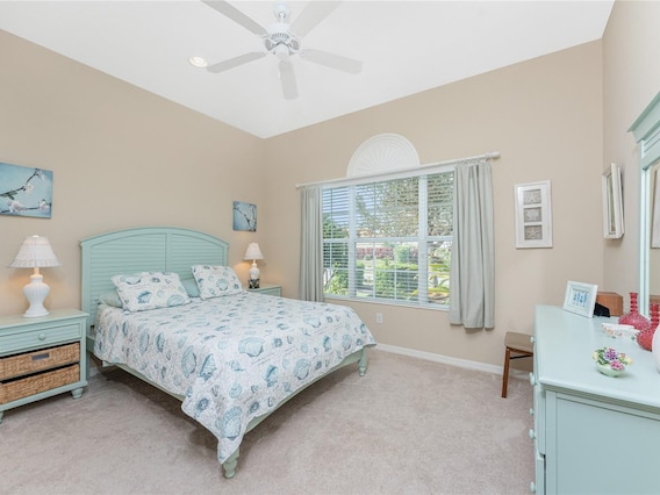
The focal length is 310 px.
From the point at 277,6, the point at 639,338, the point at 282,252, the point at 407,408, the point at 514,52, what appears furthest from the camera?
the point at 282,252

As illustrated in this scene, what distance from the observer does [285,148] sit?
445cm

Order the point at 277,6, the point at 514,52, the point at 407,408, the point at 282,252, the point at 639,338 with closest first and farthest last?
the point at 639,338
the point at 277,6
the point at 407,408
the point at 514,52
the point at 282,252

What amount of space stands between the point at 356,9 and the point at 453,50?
3.34 feet

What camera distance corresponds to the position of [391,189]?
363cm

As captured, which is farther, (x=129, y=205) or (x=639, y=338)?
(x=129, y=205)

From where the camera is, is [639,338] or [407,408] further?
[407,408]

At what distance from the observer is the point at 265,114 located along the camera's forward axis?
3.99m

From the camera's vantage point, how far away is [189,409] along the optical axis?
1675 mm

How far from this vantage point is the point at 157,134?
3371mm

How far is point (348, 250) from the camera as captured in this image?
3948mm

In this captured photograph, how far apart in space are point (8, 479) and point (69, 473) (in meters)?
0.28

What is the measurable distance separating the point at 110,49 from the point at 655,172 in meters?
3.91

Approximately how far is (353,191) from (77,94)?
2937mm

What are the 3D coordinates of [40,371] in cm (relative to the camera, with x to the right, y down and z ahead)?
(-213, 91, 220)

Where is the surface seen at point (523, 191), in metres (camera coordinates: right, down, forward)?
(1.76, -0.51, 2.84)

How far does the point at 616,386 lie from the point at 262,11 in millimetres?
2870

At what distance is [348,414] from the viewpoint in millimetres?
2232

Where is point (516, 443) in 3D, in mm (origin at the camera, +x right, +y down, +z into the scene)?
(1137, 1197, 1907)

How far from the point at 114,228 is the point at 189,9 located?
2.09m

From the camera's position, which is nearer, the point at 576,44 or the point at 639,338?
the point at 639,338

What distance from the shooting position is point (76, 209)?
277 cm

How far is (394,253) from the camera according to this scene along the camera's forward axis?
361cm
